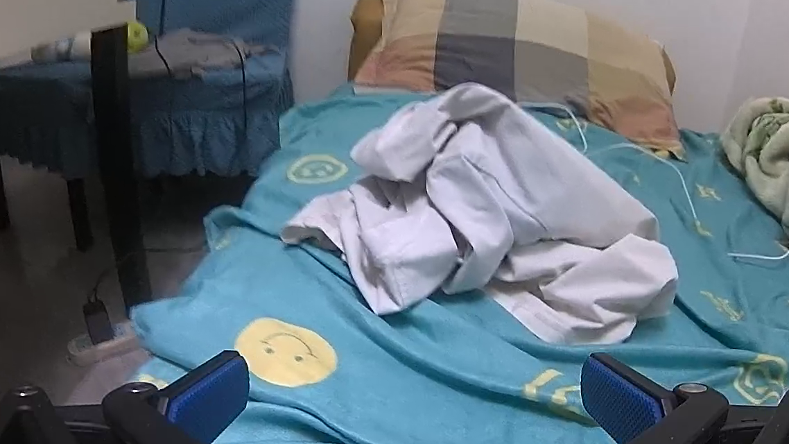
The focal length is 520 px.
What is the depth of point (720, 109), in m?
1.382
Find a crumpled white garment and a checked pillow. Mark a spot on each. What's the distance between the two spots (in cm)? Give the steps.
Crumpled white garment: at (495, 222), depth ≈ 40.2 cm
Checked pillow: at (516, 48), depth ≈ 107.4 cm
Gap in the image plane ≈ 42.3 cm
Depth gap = 107.4 − 40.2 = 67.2 cm
Straight-line distance = √(gap in the image plane² + depth gap²) = √(42.3² + 67.2²) = 79.4 cm
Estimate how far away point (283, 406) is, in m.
0.278
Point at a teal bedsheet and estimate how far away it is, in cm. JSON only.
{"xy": [412, 374], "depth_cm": 33.9}
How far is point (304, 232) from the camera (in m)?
0.453
